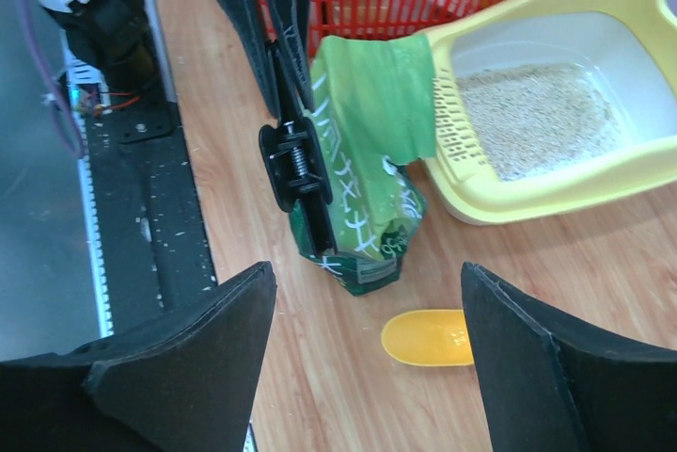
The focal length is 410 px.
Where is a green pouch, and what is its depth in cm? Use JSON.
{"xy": [372, 75], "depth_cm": 36.7}
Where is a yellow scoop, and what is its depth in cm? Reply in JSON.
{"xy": [425, 334], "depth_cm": 44.3}
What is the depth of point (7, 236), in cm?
46.6
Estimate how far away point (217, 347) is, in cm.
9.5
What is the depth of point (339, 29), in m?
0.539
